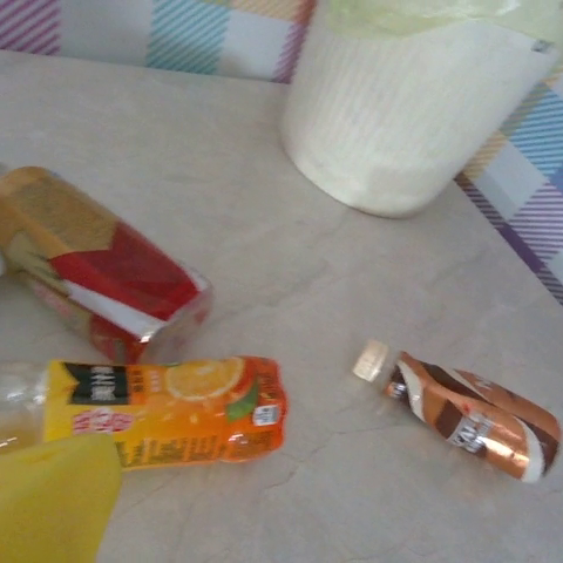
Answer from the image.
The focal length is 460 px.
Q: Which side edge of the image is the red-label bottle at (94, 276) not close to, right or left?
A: Right
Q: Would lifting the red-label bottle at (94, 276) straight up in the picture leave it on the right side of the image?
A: No
